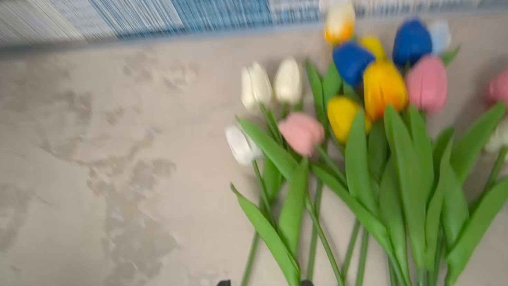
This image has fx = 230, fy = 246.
Query: At a 4.6 cm opening, is the tall white tulip at (255, 84) narrow enough for the gripper fingers?
A: Yes B: No
Result: A
Query: On the screen, to get to the pink tulip at (301, 130), which vertical direction does the tall white tulip at (255, 84) need to take?
A: down B: up
Result: A
Query: Is the pink tulip at (301, 130) too broad to fit between fingers with a 6 cm opening?
A: No B: Yes
Result: A
